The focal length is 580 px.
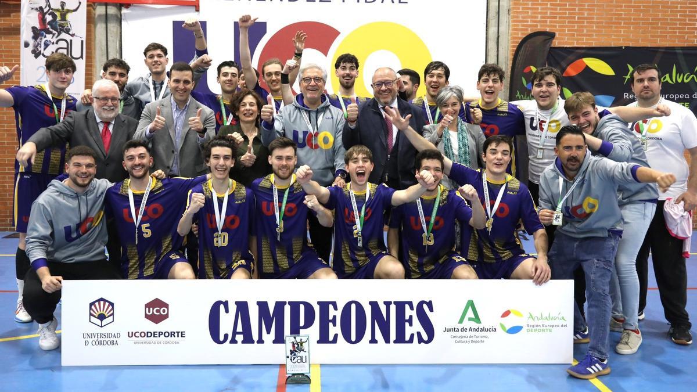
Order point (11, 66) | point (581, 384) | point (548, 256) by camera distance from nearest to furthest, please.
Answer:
point (581, 384) → point (548, 256) → point (11, 66)

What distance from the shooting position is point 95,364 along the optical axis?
4.22 m

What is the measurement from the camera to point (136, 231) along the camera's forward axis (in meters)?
4.72

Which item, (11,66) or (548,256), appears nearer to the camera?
(548,256)

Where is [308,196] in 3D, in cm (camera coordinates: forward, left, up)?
(464, 32, 0)

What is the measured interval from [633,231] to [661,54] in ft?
23.5

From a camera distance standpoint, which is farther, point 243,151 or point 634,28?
point 634,28

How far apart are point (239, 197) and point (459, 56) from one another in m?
6.73

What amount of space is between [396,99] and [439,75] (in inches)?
30.5

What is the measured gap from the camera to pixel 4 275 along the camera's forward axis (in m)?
7.14

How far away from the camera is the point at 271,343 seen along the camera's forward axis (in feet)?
13.9

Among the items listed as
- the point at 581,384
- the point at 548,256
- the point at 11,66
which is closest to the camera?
the point at 581,384

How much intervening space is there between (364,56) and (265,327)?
695cm

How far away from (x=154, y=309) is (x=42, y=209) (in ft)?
4.29

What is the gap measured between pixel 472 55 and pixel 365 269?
21.7 feet

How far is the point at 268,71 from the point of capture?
6047 millimetres

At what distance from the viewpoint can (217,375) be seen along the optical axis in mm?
4078

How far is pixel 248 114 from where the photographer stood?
5.36 meters

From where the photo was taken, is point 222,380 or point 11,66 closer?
point 222,380

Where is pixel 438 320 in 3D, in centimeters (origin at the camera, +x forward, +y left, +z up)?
(424, -66, -91)

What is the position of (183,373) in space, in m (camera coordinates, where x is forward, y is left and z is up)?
(4.12, 1.18, -1.26)

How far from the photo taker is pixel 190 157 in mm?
5340

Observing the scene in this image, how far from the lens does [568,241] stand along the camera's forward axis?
4.57m
